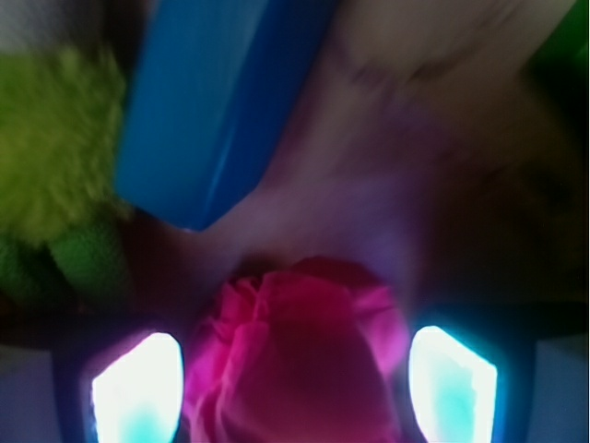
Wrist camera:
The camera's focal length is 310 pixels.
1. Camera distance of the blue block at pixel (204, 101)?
1.5 inches
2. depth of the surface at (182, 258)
2.9 inches
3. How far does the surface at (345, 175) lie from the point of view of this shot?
2.6 inches
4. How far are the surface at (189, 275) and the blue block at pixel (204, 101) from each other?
1.9 inches
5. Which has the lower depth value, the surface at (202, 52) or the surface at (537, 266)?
The surface at (202, 52)
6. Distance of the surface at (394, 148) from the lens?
2.4 inches
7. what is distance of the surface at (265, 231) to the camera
2.8 inches
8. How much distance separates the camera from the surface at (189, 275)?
3.0 inches
